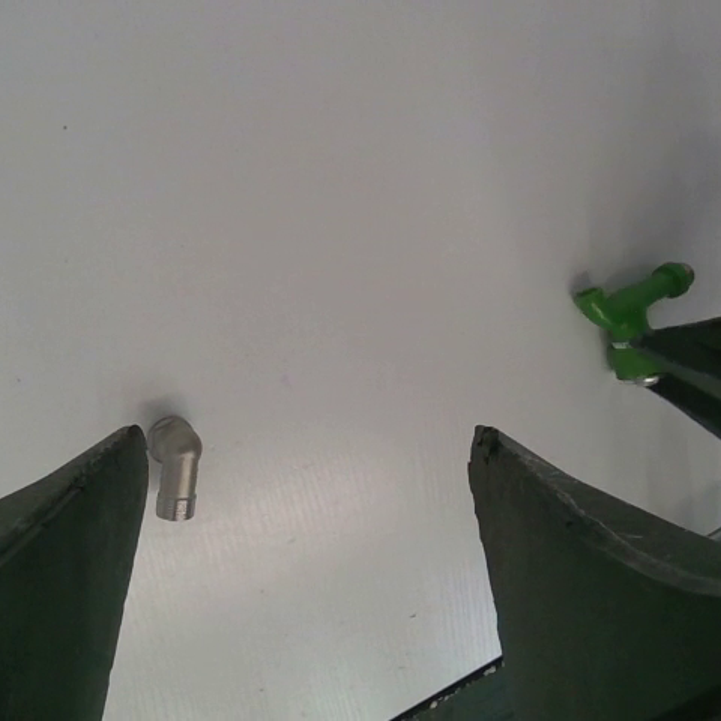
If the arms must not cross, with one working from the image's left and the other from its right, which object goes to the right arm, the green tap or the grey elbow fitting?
the green tap
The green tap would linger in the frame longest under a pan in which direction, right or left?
right
